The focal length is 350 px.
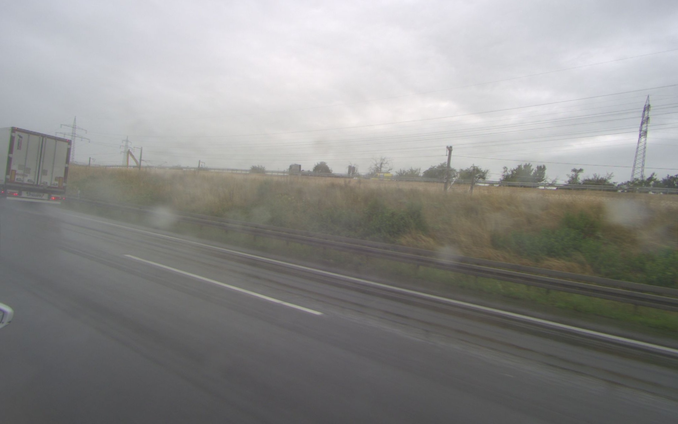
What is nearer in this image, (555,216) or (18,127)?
(555,216)

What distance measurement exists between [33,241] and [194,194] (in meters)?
10.4

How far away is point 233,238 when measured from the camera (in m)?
16.4

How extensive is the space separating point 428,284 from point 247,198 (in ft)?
52.7

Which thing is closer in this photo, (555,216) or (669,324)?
(669,324)

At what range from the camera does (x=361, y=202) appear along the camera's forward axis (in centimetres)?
2085

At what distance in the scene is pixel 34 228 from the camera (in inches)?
718

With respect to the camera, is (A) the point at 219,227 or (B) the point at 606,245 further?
(A) the point at 219,227

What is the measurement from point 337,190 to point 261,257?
12.3 m

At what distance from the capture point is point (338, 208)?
20385 millimetres

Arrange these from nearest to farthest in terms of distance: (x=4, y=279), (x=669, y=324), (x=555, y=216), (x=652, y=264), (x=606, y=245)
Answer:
1. (x=669, y=324)
2. (x=652, y=264)
3. (x=606, y=245)
4. (x=555, y=216)
5. (x=4, y=279)

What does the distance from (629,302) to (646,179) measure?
78.6 meters

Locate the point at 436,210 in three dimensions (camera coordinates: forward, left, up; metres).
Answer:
(18.30, -5.05, 0.57)

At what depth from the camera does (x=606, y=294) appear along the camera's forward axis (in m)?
9.30

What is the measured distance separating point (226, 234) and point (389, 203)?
9.07m

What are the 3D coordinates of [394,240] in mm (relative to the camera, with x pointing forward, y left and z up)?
(15888, -2446, -807)

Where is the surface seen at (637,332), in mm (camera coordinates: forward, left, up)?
(8832, -7515, -2699)

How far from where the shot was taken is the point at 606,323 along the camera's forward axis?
9.19m

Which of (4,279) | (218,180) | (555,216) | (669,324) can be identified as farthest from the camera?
(218,180)

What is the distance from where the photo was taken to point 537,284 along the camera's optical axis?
33.3 feet

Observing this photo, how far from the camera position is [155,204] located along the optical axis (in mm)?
25838

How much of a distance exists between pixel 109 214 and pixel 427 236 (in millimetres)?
18201

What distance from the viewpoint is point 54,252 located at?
18.8 meters
